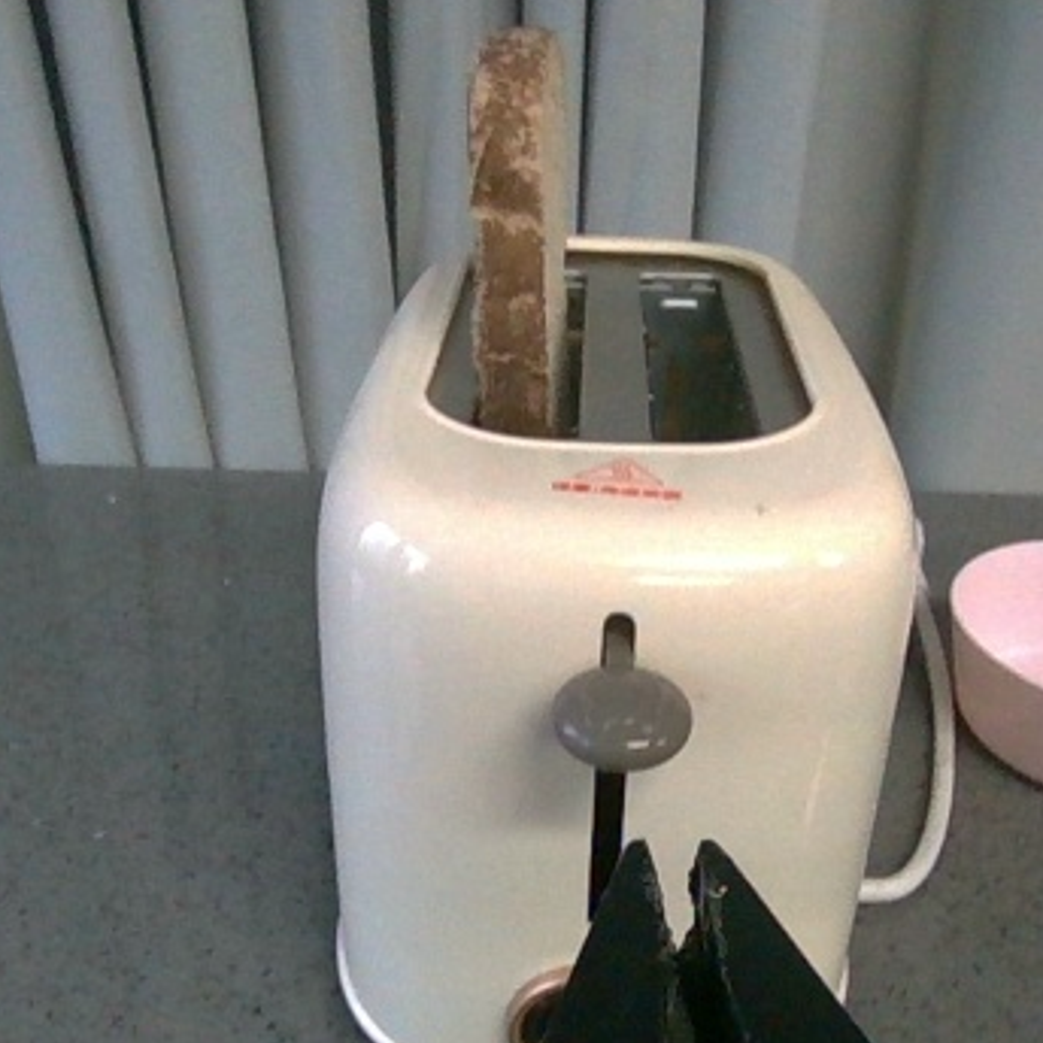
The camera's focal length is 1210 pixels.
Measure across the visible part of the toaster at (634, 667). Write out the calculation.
Real span ≈ 11.6 cm
Endpoints: (322, 667), (898, 667)
Span in pixels = 898 − 322 = 576 px
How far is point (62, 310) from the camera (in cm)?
57.6
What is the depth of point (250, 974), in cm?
33.5
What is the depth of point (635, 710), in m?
0.203
